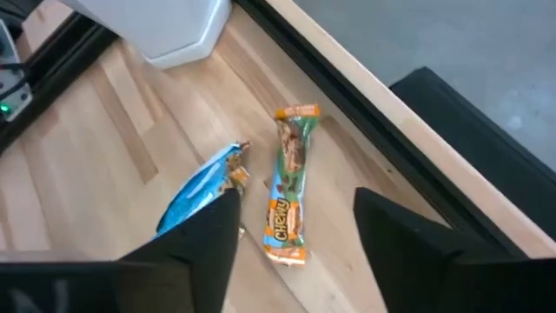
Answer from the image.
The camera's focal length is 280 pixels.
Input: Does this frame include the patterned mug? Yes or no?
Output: No
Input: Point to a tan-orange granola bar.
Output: <291, 182>
